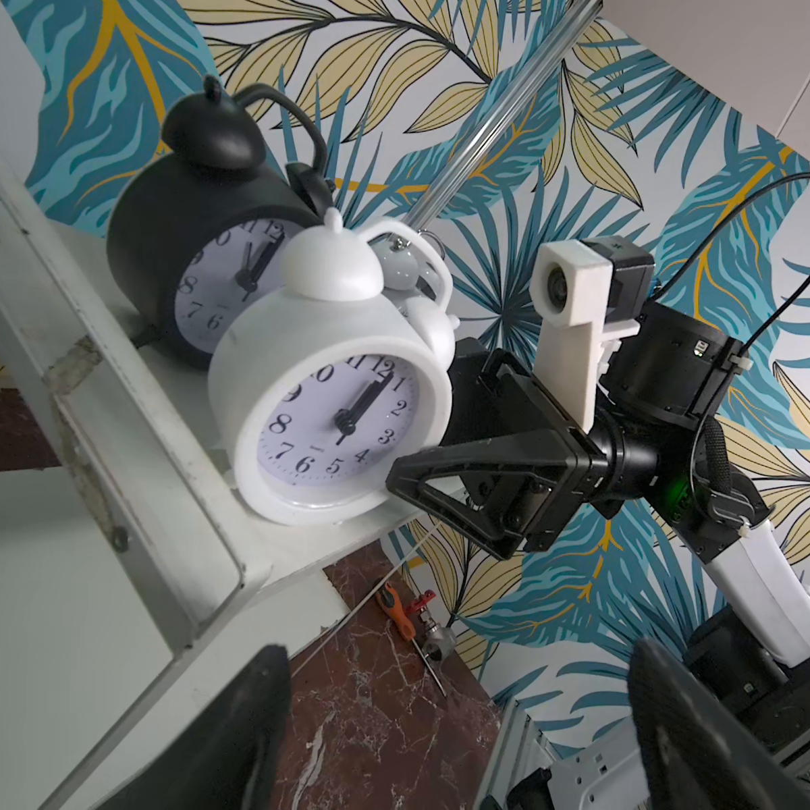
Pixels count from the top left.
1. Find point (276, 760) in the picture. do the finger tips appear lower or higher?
The finger tips are higher in the picture.
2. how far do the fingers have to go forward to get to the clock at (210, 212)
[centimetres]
Roughly 12.6 cm ahead of the tips.
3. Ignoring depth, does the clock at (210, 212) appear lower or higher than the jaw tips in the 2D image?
In the 2D image, the clock at (210, 212) appears higher than the jaw tips.
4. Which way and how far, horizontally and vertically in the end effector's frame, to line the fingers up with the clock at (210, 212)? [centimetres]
Shift 9.6 cm left and 7.1 cm up.
